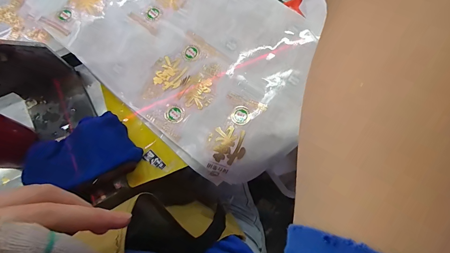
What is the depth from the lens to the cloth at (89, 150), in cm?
42.9
